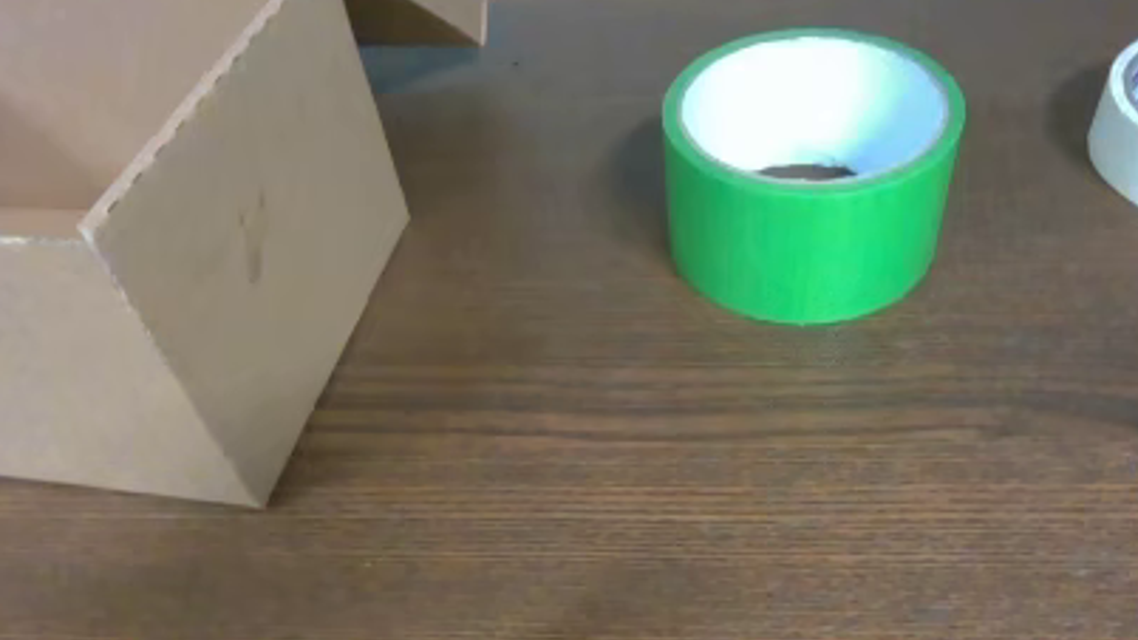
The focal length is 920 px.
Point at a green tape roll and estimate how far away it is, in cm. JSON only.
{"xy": [802, 100], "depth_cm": 31.8}
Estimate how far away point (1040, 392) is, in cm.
26.3
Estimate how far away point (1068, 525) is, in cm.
23.5
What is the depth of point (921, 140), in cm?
29.0
